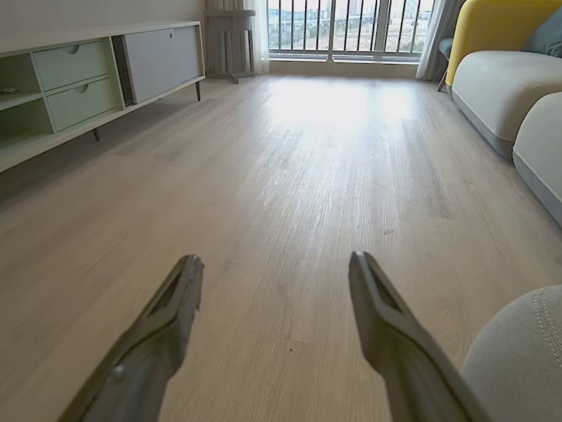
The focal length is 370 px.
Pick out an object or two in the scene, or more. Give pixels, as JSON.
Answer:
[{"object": "balcony window", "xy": [350, 5]}]

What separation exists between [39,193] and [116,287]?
723 millimetres

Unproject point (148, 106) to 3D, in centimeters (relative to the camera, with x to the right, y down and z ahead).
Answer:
(-89.7, -70.4, 243.4)

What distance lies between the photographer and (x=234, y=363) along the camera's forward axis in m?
0.722

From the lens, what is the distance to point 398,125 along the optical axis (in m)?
2.033

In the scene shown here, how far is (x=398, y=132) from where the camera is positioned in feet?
6.361

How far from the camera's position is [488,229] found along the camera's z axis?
112.4 centimetres

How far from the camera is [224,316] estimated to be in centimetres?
82.8

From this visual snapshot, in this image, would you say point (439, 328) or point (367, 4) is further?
point (367, 4)

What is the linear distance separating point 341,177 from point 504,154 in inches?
27.75

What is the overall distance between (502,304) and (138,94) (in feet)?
5.770

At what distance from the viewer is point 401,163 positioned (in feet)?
5.171

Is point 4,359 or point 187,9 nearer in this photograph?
point 4,359

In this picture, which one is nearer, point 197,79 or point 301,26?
point 197,79

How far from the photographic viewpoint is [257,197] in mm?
1319

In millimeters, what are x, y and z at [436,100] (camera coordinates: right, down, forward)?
(1049, -748, 2492)

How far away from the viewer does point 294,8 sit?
336.0 centimetres

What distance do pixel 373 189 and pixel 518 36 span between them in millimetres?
1654
